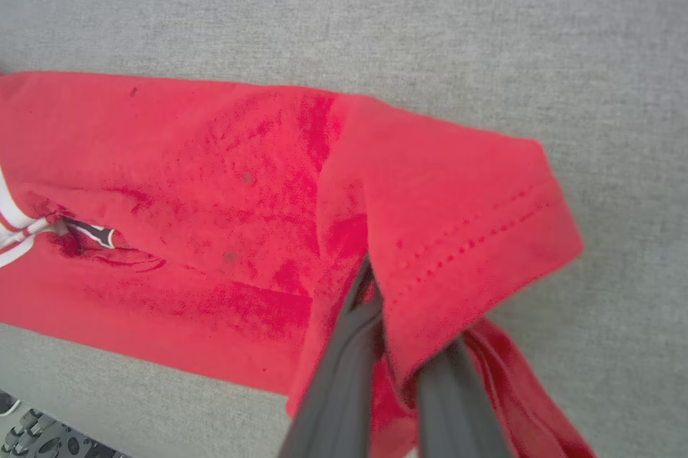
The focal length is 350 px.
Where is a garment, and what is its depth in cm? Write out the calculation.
Pixel: (229, 186)
Opposite edges: (253, 386), (291, 87)
Apparent size = √((291 − 253)² + (386 − 87)²) = 301 px
True size ≈ 14.5 cm
Distance = focal length × true size ÷ apparent size = 350 × 14.5 ÷ 301 = 16.9 cm
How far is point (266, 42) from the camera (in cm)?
17.2
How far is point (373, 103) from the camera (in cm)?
14.9
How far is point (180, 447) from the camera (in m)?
0.197
